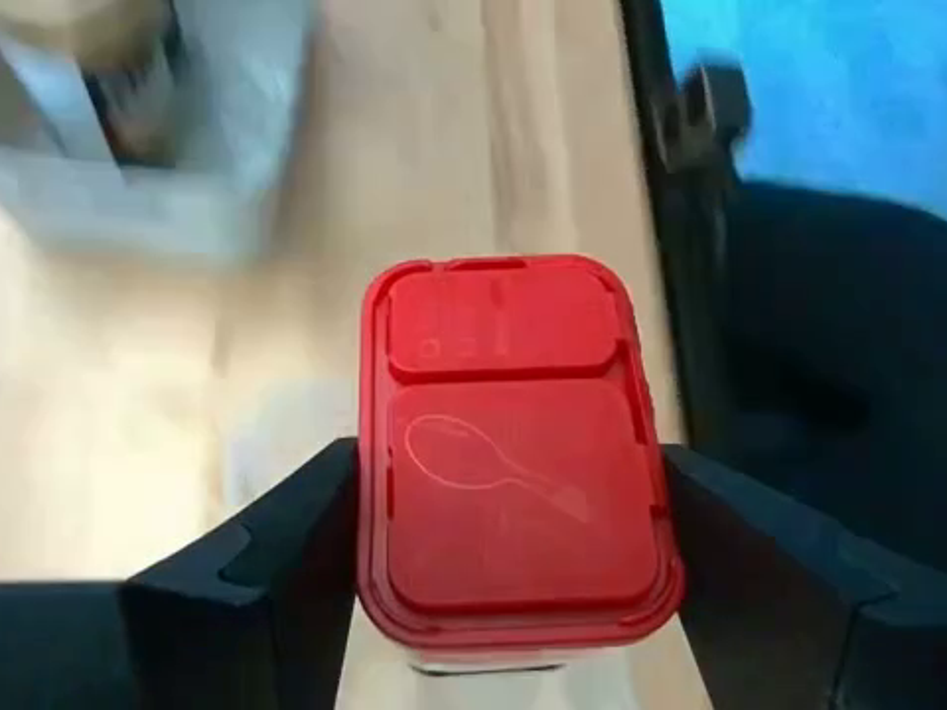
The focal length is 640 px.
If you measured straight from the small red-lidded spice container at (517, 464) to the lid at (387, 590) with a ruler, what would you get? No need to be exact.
The Euclidean distance from the small red-lidded spice container to the lid measures 26 millimeters.
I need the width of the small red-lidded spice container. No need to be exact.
Measured across, the small red-lidded spice container comes to 45 millimeters.
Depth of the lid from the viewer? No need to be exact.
From where the picture was taken, the lid is about 90 millimeters away.
